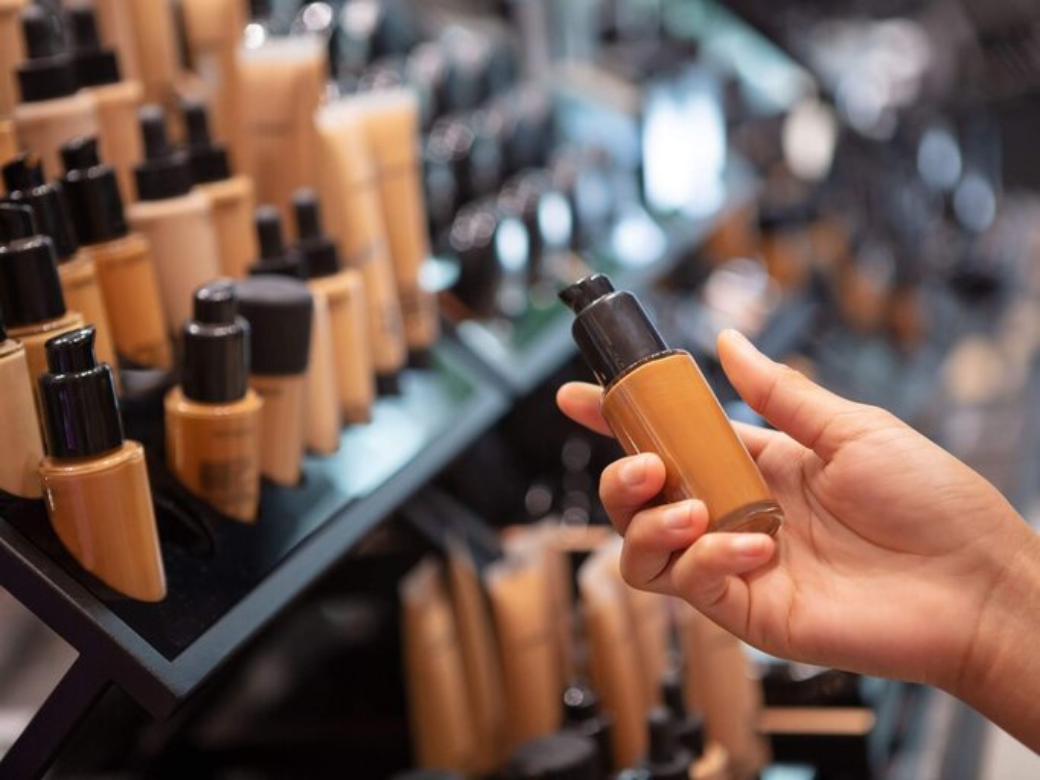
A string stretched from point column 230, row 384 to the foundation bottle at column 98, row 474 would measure 9.6 cm.
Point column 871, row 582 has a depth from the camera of 99.8 cm.
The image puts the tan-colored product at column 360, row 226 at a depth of 116.1 cm.
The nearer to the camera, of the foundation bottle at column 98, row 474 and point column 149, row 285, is the foundation bottle at column 98, row 474.
